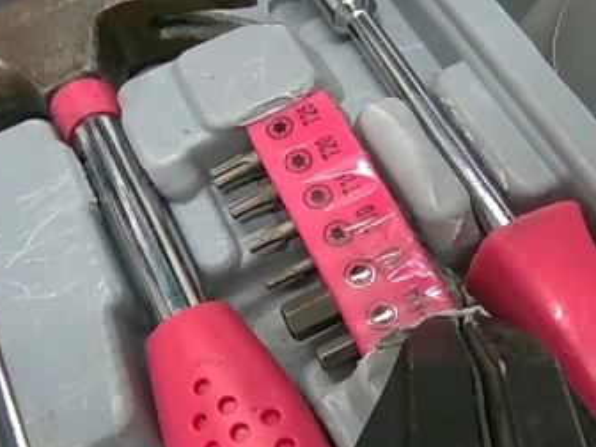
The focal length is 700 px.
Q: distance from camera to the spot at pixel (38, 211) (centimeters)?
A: About 11.9 cm.
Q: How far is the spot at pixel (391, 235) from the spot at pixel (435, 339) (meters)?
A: About 0.025 m.
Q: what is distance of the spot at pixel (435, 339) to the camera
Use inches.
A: About 3.3 in.
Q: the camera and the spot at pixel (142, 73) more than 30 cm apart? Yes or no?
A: No.
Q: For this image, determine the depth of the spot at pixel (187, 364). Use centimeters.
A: About 10.2 cm.
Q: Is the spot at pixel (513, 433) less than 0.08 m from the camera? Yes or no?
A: Yes.
